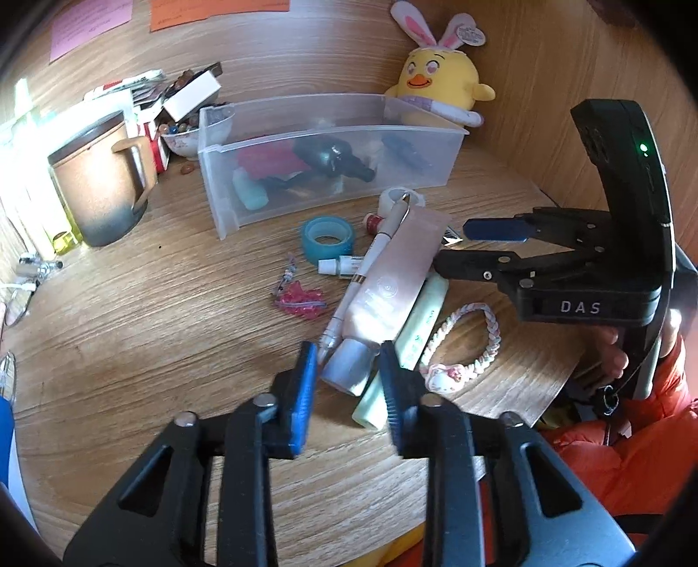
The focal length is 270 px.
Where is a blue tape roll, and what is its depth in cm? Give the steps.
Position in the image: (318, 227)
Opposite edges: (302, 246), (353, 229)
Span in pixels = √((353 − 302)² + (246 − 229)²) = 54 px
Real span ≈ 3.8 cm
Depth = focal length × real span ÷ span in pixels = 270 × 3.8 ÷ 54 = 19.0 cm
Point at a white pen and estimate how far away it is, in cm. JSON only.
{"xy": [328, 341], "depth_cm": 12.9}
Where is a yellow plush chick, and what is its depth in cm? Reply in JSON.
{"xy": [439, 79], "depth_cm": 30.9}
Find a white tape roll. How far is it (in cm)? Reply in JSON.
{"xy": [388, 196], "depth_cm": 21.4}
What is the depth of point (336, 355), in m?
0.121
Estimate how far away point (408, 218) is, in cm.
18.1
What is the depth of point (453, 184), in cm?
29.4
